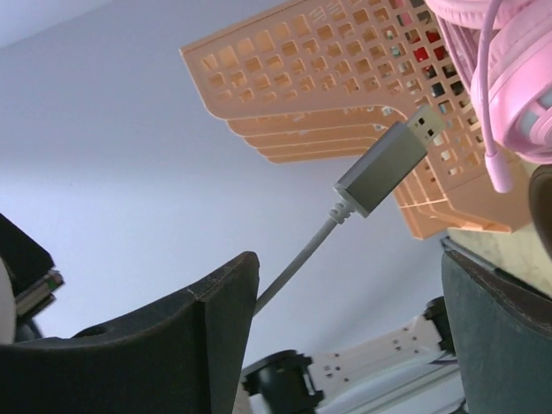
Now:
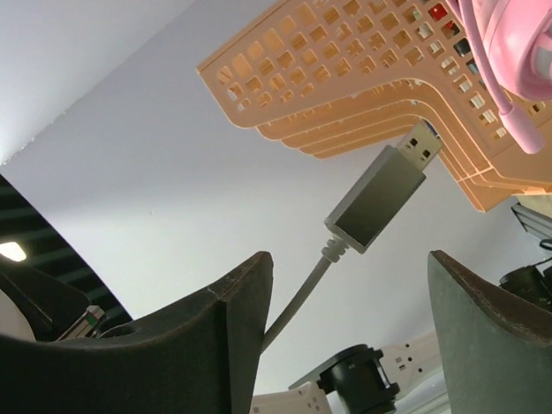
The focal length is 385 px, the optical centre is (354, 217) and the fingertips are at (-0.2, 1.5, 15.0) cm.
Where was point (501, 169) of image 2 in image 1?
[453, 202]
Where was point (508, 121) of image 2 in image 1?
[492, 162]
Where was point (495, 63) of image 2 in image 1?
[492, 114]
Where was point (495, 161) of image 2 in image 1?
[450, 195]
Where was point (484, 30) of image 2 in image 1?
[490, 86]
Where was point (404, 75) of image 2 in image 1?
[383, 102]
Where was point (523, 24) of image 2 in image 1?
[523, 89]
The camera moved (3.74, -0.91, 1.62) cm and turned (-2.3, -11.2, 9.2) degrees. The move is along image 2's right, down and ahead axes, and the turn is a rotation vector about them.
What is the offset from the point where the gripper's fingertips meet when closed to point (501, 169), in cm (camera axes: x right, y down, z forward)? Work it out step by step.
In image 1: (453, 202)
Lens distortion: small
Corrected for the turn = (453, 202) rotated by (2.3, 11.2, -9.2) degrees = (533, 162)
Disparity in x = 533 - 501 = 32 px
Pixels from centre = 533 - 354 = 179 px
Depth = (focal length × move right - pixels from centre × move ahead) / disparity = (385 × 3.74 - 179 × 1.62) / 32 = (1439.9 - 289.98) / 32 = 1149.92 / 32 = 35.9 cm
Right of the camera = (x - centre x) × depth / focal length = (501 - 354) × 35.9 / 385 = 13.7 cm
Down from the camera = (y - centre y) × depth / focal length = (169 - 217) × 35.9 / 385 = -4.5 cm
From the fingertips = (right, down, depth) - fingertips = (13.7, -4.5, 35.9) - (-0.2, 1.5, 15.0) = (13.9, -6.0, 20.9) cm
Is that point where the fingertips would close? no
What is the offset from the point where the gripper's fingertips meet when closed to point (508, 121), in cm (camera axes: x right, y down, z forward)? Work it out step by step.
In image 1: (492, 162)
Lens distortion: small
Corrected for the turn = (492, 162) rotated by (2.3, 11.2, -9.2) degrees = (572, 110)
Disparity in x = 572 - 508 = 64 px
Pixels from centre = 572 - 354 = 218 px
Depth = (focal length × move right - pixels from centre × move ahead) / disparity = (385 × 3.74 - 218 × 1.62) / 64 = (1439.9 - 353.16) / 64 = 1086.74 / 64 = 17.0 cm
Right of the camera = (x - centre x) × depth / focal length = (508 - 354) × 17.0 / 385 = 6.8 cm
Down from the camera = (y - centre y) × depth / focal length = (121 - 217) × 17.0 / 385 = -4.2 cm
From the fingertips = (right, down, depth) - fingertips = (6.8, -4.2, 17.0) - (-0.2, 1.5, 15.0) = (7.0, -5.7, 2.0) cm
Is that point where the fingertips would close? no
